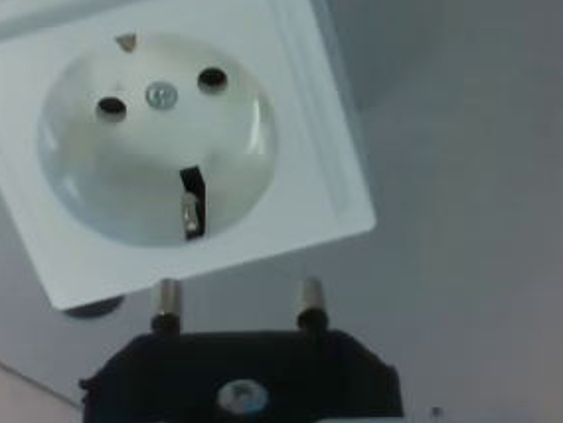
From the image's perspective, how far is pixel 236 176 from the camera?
0.214 metres

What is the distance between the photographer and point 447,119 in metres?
0.253

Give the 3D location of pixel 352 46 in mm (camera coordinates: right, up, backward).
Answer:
(14, 32, -244)

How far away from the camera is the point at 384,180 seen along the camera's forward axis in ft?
0.853

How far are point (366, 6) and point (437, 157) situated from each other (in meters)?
0.037

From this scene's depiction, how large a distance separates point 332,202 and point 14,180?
5.3 cm

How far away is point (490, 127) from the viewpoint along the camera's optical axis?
0.834ft

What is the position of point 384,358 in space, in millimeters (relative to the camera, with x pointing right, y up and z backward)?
(23, -33, -285)

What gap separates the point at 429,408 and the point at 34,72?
0.140 meters

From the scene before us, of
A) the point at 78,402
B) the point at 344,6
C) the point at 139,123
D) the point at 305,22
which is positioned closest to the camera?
the point at 305,22

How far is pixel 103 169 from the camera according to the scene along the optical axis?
8.39 inches

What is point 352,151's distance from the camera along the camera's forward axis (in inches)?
8.05

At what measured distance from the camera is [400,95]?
0.819 ft

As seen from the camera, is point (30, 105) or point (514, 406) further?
point (514, 406)

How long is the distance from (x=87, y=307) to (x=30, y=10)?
0.320ft

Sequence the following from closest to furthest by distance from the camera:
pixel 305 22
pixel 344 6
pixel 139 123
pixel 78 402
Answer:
pixel 305 22 < pixel 139 123 < pixel 344 6 < pixel 78 402

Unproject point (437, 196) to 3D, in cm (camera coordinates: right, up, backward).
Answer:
(3.2, 0.3, -26.2)

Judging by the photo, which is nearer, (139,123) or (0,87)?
(0,87)

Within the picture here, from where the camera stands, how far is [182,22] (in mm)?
190

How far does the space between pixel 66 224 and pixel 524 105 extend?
97mm

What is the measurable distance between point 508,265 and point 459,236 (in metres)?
0.013

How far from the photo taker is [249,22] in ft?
0.625

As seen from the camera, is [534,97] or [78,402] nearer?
[534,97]
